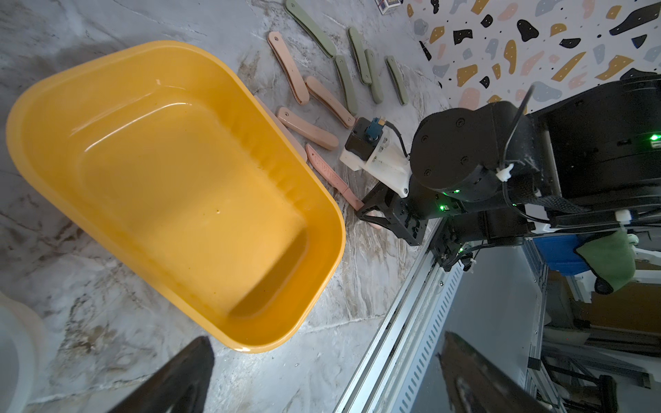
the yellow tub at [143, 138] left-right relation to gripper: left
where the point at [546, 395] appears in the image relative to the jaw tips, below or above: below
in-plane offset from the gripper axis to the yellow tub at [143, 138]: left by 17.2 cm; up by 5.0 cm
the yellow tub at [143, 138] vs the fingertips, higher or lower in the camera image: higher
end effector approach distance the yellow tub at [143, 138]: 16.3 cm
